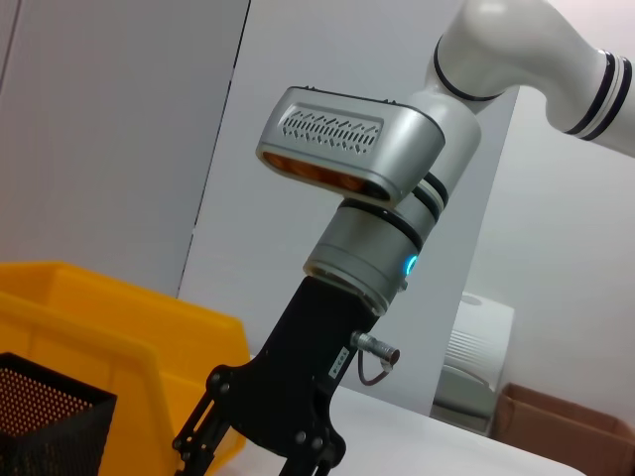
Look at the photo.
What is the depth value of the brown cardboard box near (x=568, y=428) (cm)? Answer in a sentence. In this image, the depth of the brown cardboard box near (x=568, y=428) is roughly 229.0 centimetres.
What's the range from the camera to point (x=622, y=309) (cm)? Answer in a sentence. The camera is separated from point (x=622, y=309) by 248.1 centimetres.
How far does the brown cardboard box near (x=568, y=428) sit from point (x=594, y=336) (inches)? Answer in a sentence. The segment joining point (x=594, y=336) and the brown cardboard box near (x=568, y=428) has a length of 16.9 inches.
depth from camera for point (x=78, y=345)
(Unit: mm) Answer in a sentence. From the lens, point (x=78, y=345) is about 379 millimetres away.
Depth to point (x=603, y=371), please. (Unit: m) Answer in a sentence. Point (x=603, y=371) is at a depth of 2.497 metres.
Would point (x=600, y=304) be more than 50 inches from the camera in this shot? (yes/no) Yes
